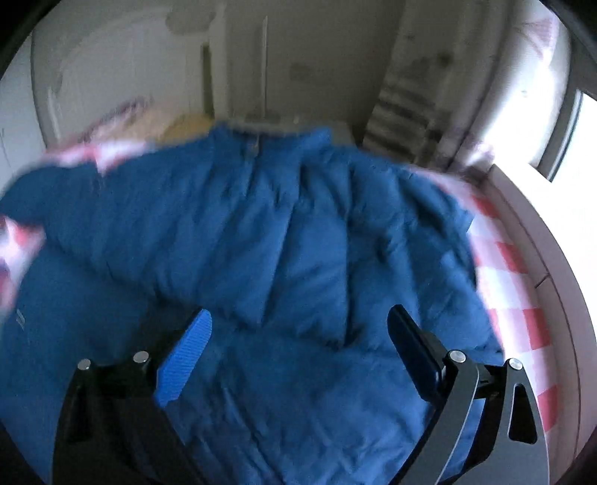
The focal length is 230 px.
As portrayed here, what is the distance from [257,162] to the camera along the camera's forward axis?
242 mm

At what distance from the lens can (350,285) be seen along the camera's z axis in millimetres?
152

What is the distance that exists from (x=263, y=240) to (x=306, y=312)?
0.202 feet

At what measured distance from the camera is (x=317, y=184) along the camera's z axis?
222mm

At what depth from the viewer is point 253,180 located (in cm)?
21.7

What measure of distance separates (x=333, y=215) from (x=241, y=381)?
145 mm

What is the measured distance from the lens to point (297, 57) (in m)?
0.732

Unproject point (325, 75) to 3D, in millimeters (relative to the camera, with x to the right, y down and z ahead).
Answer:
(112, -733, 788)

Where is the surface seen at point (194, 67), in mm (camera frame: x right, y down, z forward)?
(-483, -821, 733)

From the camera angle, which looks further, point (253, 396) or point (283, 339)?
point (283, 339)

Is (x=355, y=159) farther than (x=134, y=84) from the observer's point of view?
No

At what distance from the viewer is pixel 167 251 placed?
0.148 m

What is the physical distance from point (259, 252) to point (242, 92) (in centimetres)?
101.4

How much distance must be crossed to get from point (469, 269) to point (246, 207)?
20.0cm

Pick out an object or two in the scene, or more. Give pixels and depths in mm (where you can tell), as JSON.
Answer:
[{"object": "pink-and-white checked sheet", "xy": [511, 269]}, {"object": "pale wall", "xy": [317, 56], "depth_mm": 723}, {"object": "blue jacket", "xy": [261, 239], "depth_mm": 168}, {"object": "bright window", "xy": [582, 134]}]

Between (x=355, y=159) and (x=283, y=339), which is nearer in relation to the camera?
(x=283, y=339)

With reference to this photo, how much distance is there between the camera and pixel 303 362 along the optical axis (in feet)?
0.397

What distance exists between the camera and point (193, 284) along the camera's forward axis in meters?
0.137
